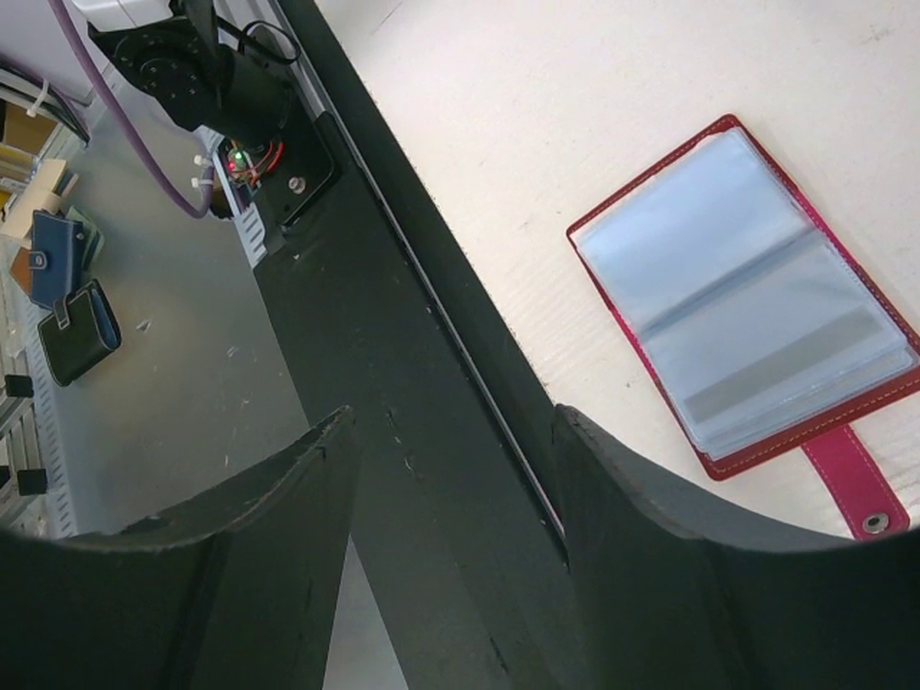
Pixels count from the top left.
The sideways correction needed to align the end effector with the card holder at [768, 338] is 14.2 centimeters to the right.
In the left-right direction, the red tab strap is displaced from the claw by 16.7 centimeters to the right.
